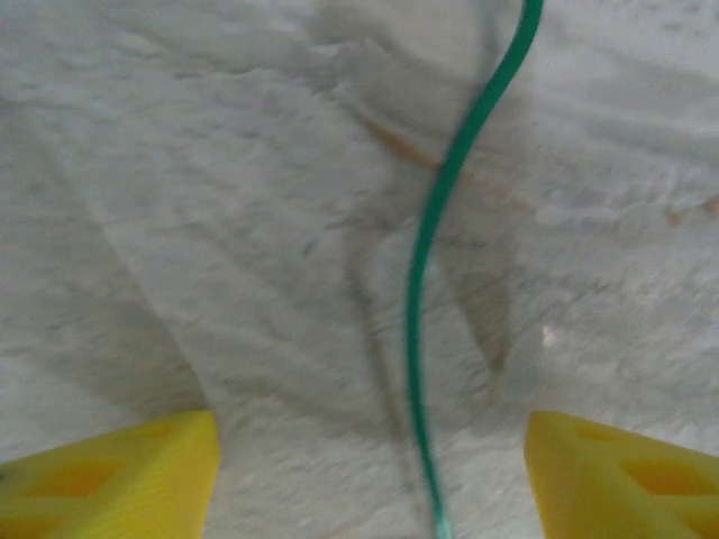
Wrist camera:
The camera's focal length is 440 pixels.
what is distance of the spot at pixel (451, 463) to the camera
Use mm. 102 millimetres
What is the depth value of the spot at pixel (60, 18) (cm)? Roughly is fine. 7 centimetres
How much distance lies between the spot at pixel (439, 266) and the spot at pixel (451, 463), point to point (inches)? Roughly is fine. 2 inches
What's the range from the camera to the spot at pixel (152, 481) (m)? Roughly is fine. 0.07 metres
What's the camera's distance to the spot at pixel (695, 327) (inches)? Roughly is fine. 4 inches
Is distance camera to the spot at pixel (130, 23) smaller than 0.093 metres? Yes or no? yes
